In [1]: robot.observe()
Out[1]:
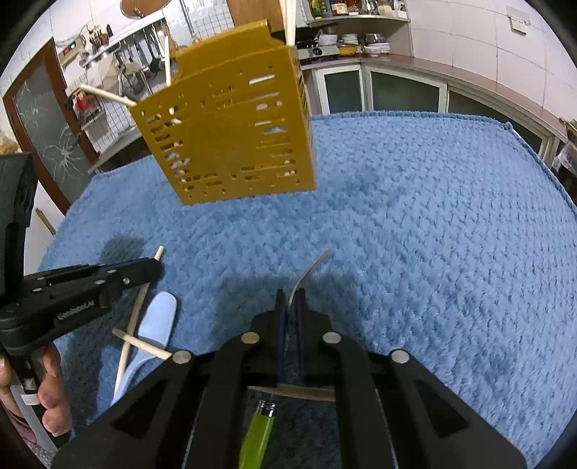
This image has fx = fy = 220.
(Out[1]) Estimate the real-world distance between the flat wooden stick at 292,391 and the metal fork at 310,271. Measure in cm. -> approx. 7.9 cm
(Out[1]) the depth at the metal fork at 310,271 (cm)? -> approx. 14.7 cm
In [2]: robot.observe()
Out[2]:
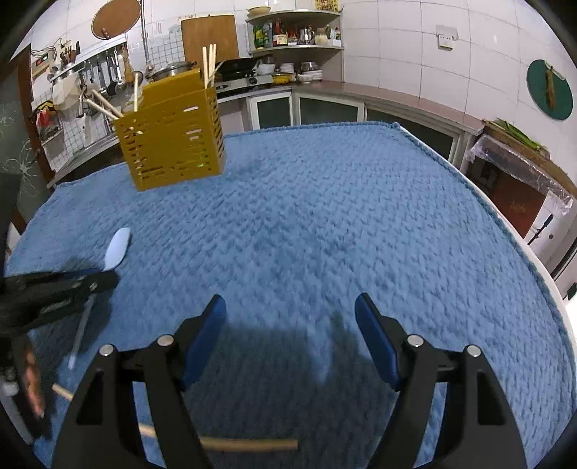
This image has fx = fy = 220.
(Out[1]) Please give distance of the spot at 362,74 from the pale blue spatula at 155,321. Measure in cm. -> approx. 138.6 cm
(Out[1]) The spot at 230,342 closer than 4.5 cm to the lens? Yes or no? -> no
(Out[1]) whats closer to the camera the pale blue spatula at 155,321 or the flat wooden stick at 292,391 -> the flat wooden stick
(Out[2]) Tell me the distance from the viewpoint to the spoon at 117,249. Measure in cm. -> approx. 18.9 cm
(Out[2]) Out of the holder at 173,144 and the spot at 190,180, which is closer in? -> the holder at 173,144
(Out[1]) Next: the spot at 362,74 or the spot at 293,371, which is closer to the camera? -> the spot at 293,371
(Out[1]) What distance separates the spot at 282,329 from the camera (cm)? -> approx. 8.8 cm
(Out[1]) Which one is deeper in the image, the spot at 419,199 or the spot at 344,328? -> the spot at 419,199
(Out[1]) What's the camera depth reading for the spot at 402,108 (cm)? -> approx. 90.7 cm
